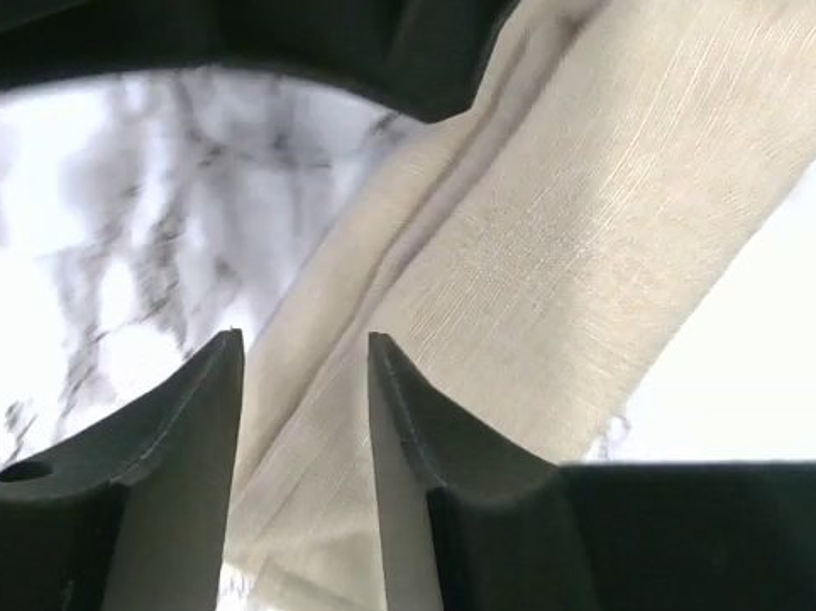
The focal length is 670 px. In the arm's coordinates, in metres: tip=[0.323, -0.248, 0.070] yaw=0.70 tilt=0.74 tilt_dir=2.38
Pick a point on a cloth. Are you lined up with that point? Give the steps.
Cloth: pixel (537, 244)
Going straight down, the gripper lands at: (326, 308)
Offset right in the image ≈ 0.056 m
Offset up in the image ≈ 0.020 m
Image right, in the arm's axes = (cos(yaw), sin(yaw)) = (cos(0.70), sin(0.70)) = (0.765, 0.644)
Image up, in the arm's axes = (-sin(yaw), cos(yaw)) = (-0.644, 0.765)
Move = offset right × image right + offset up × image up = 0.056 × (0.765, 0.644) + 0.020 × (-0.644, 0.765) = (0.030, 0.051) m
Goal = tip + move = (0.323, -0.248) + (0.030, 0.051) = (0.353, -0.197) m
Distance to move = √(0.030² + 0.051²) = 0.059 m
Lined up (within 0.02 m)? 0.059 ≥ 0.02, so no
